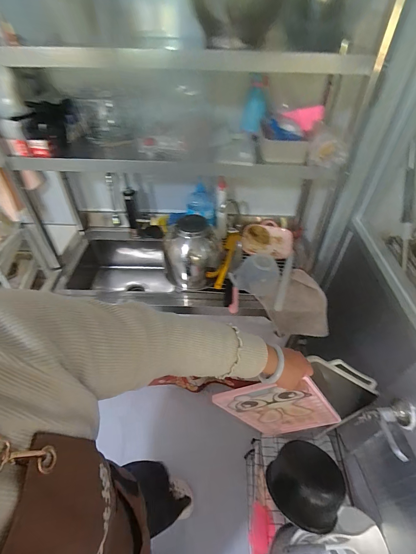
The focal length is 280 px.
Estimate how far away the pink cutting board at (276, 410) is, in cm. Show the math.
Edge pixels: (212, 397), (340, 421)
Actual span ≈ 32.6 cm
Apparent span = √((340 − 212)² + (421 − 397)²) = 130 px
Distance from the camera = focal length × actual span / apparent span = 280 × 32.6 / 130 = 70.2 cm
